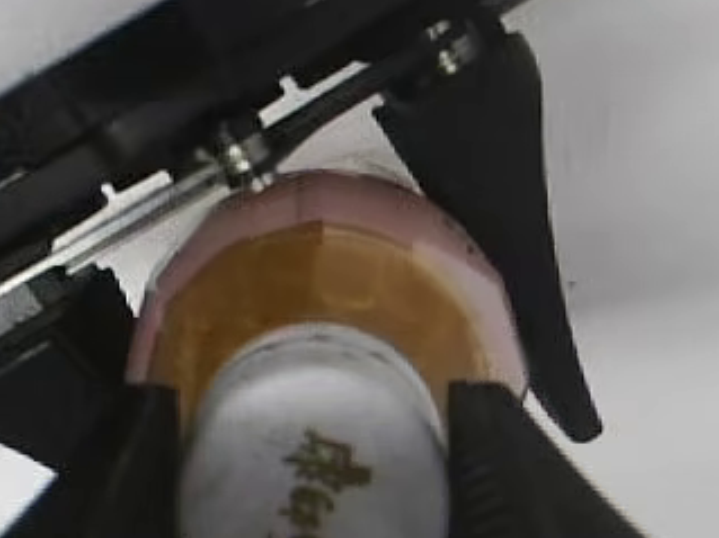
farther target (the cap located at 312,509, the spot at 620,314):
the spot at 620,314
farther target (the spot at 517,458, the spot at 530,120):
the spot at 530,120
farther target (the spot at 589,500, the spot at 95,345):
the spot at 95,345
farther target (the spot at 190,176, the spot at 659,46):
the spot at 659,46
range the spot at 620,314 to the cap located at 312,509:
233 mm
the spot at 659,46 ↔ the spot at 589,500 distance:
255 mm
